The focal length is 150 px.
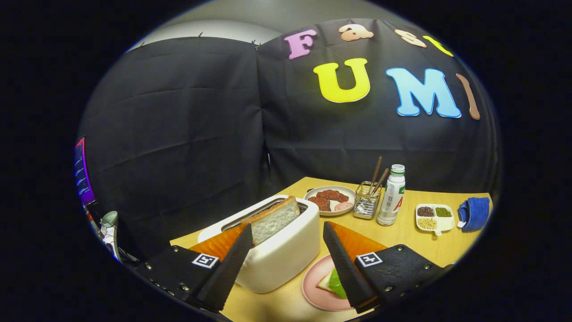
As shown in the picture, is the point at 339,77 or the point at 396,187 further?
the point at 339,77

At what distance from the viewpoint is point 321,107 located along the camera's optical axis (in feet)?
2.348

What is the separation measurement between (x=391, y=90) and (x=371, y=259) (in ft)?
2.468

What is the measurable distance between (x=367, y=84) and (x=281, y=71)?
59.3cm

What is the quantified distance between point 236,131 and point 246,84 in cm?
39.8

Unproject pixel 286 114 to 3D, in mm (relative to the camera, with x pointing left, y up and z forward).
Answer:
(19, 375, 866)

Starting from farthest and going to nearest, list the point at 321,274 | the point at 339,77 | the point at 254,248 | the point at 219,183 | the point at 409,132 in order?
the point at 219,183
the point at 339,77
the point at 409,132
the point at 321,274
the point at 254,248

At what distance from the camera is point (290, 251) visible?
18.0 cm

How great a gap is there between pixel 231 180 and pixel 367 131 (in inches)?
31.78

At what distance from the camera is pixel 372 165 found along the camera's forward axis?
2.012 ft

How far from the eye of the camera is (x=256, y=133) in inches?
37.65

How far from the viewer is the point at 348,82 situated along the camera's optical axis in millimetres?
584

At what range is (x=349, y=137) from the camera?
661 mm

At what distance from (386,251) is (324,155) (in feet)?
2.395

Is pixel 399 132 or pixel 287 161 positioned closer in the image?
pixel 399 132

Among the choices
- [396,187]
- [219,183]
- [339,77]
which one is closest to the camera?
[396,187]

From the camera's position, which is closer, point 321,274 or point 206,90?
point 321,274

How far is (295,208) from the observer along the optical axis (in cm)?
23.4

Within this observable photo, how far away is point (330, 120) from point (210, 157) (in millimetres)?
680

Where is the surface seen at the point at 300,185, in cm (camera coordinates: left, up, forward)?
(-5.5, -10.4, 71.4)

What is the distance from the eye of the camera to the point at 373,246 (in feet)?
0.264

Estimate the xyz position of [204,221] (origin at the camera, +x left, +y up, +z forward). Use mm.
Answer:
(497, -363, 696)

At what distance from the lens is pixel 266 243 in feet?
0.520
